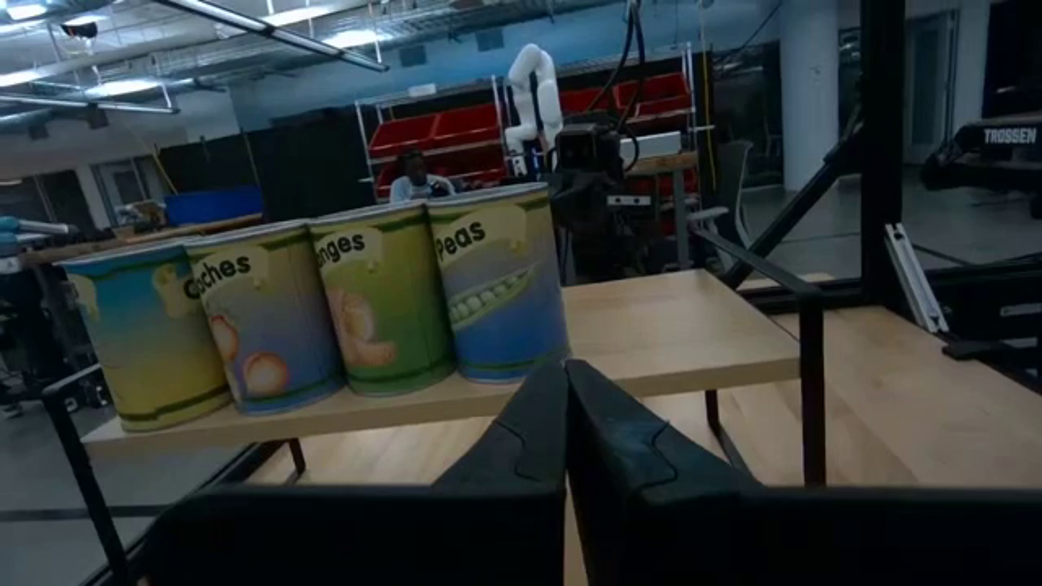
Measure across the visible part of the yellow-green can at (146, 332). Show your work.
Actual size ≈ 9.9 cm
Edges: (120, 249), (175, 423)
Size in the image = √((175 − 120)² + (423 − 249)²) = 182 px
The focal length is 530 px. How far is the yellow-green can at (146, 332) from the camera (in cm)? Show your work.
Distance = focal length × actual size ÷ size in the image = 530 × 9.9 ÷ 182 = 28.8 cm
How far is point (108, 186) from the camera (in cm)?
414.6
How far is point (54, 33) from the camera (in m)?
3.933
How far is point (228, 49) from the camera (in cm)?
427.2
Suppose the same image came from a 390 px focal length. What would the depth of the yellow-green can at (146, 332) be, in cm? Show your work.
Distance = focal length × actual size ÷ size in the image = 390 × 9.9 ÷ 182 = 21.2 cm
